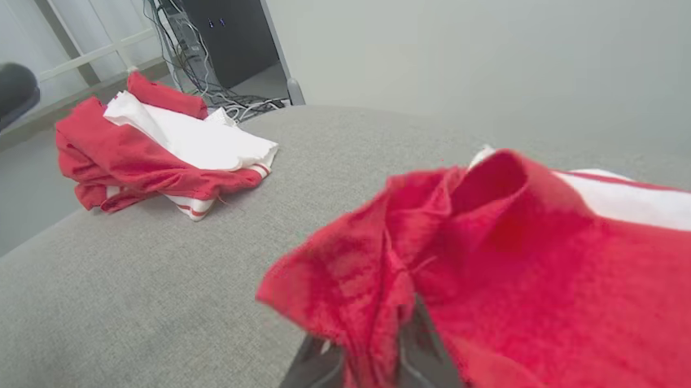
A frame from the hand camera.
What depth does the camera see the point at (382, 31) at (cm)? Around 80.5 centimetres.
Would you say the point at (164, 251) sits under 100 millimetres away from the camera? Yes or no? no
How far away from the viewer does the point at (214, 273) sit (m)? Roughly 0.247 metres.
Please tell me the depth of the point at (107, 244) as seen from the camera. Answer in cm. Estimated at 32.6 centimetres.
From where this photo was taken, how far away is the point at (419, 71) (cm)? The camera is 78.4 centimetres from the point at (419, 71).
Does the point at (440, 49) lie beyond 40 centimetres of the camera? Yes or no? yes
